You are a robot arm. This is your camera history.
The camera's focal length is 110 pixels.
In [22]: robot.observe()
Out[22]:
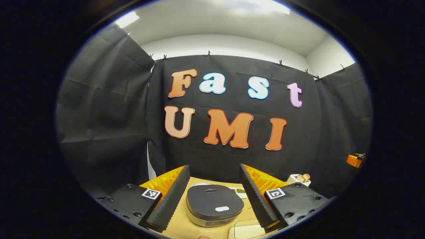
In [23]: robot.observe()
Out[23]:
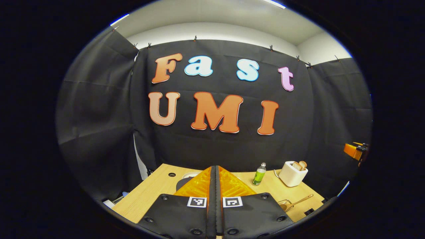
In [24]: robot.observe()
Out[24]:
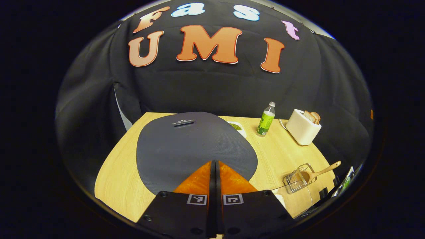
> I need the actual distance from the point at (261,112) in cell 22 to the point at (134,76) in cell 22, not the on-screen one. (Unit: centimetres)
122.9
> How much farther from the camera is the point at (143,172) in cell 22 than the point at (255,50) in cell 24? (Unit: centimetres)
39.6
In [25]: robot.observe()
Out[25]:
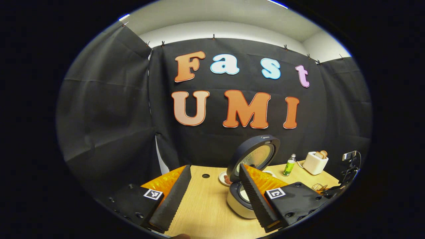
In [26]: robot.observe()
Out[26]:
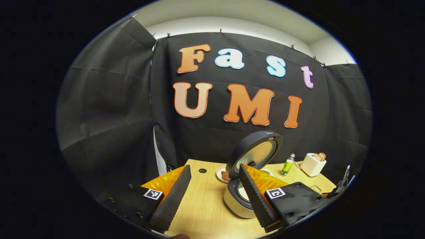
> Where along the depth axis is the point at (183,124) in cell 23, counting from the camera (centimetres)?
81.2
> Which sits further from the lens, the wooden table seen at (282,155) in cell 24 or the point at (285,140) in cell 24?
point at (285,140) in cell 24
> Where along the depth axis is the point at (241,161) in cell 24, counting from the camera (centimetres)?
15.3
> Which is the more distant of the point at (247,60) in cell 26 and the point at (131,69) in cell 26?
point at (247,60) in cell 26
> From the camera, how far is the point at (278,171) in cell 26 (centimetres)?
64.3
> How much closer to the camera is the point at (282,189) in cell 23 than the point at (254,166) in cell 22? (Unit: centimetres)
33.6
